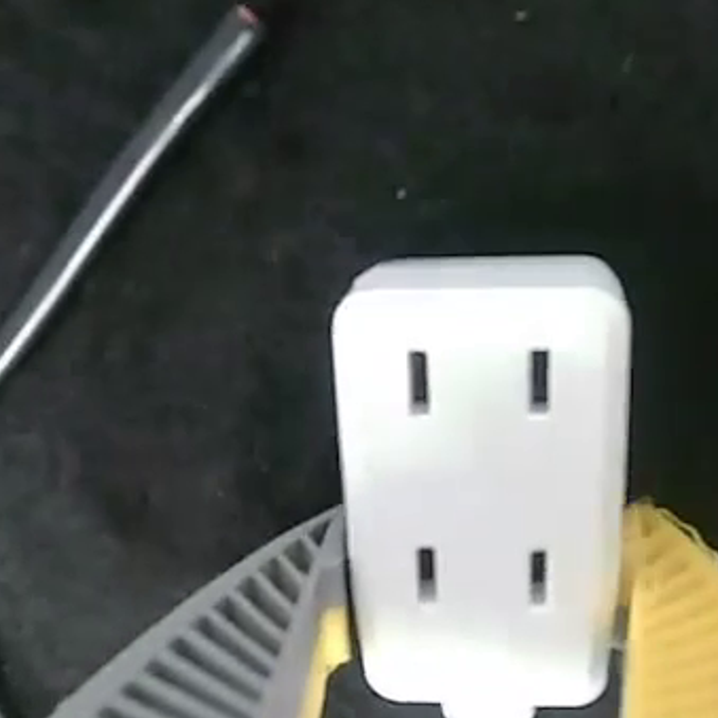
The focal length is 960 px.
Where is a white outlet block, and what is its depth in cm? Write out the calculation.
Location: (486, 467)
Edges: (344, 494), (623, 494)
Size in the image = 623 - 344 = 279 px
Physical size ≈ 3.1 cm
Depth = focal length × physical size / size in the image = 960 × 3.1 / 279 = 10.7 cm
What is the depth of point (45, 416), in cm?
13.9
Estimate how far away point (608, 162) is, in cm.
11.5
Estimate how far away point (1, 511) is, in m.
0.14
